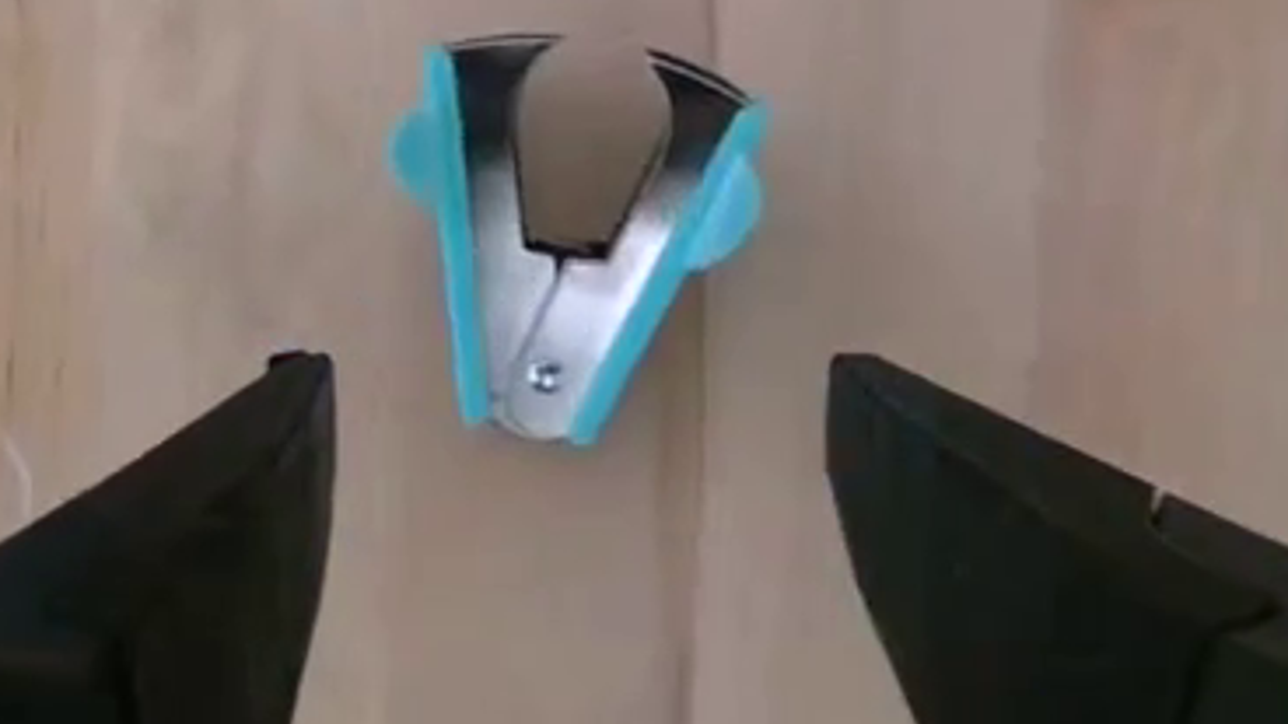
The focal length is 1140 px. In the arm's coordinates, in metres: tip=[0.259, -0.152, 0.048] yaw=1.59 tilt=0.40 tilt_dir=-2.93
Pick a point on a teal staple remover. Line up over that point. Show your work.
Teal staple remover: at (554, 306)
Going straight down, the gripper lands at: (591, 372)
Offset right in the picture ≈ -0.005 m
Offset up in the picture ≈ 0.009 m
Picture right, in the arm's axes = (cos(yaw), sin(yaw)) = (cos(1.59), sin(1.59)) = (-0.019, 1.000)
Picture up, in the arm's axes = (-sin(yaw), cos(yaw)) = (-1.000, -0.019)
Move = offset right × picture right + offset up × picture up = -0.005 × (-0.019, 1.000) + 0.009 × (-1.000, -0.019) = (-0.009, -0.005) m
Goal = tip + move = (0.259, -0.152) + (-0.009, -0.005) = (0.250, -0.157) m
Length of the move = √((-0.009)² + (-0.005)²) = 0.010 m
Lined up before the move (within 0.02 m)? 0.010 < 0.02, so yes
